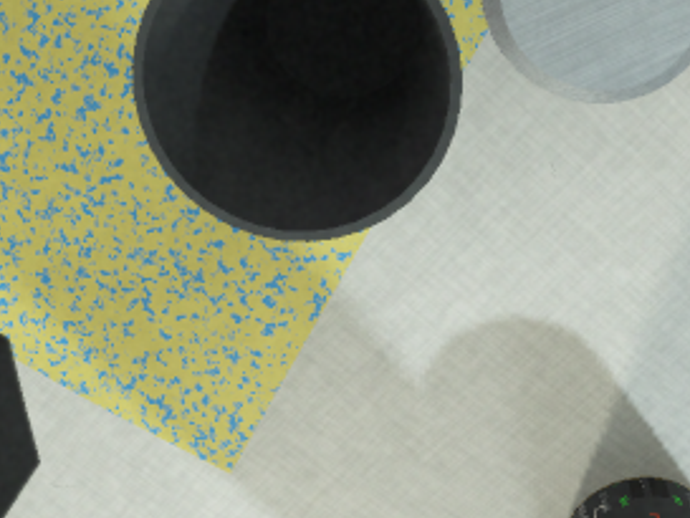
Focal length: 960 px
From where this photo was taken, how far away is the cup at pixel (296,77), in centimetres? 34.0 centimeters, roughly.
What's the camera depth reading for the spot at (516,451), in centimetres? Looks like 39.9 centimeters.
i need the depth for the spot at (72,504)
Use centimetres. It's roughly 44.3 centimeters from the lens.
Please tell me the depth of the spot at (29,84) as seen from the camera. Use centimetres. About 35.9 centimeters.
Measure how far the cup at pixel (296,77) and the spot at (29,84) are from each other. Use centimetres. The distance is about 10.8 centimeters.
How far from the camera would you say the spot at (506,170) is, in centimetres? Maybe 35.0 centimeters.
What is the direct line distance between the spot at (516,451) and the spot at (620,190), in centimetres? Best guess: 12.3 centimeters.
